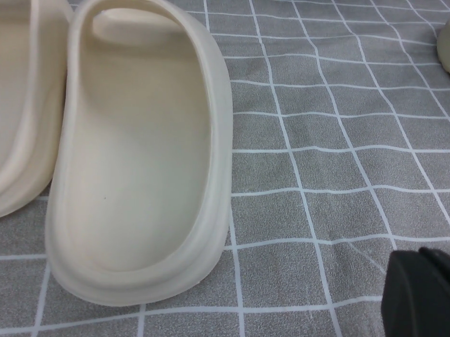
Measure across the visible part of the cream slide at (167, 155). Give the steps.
Physical size ≈ 9.1 cm
Opposite edges: (59, 146), (231, 161)
Size in pixels = √((231 − 59)² + (161 − 146)²) = 173 px
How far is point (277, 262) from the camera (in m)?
0.237
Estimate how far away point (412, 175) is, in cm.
30.4
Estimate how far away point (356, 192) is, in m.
0.283
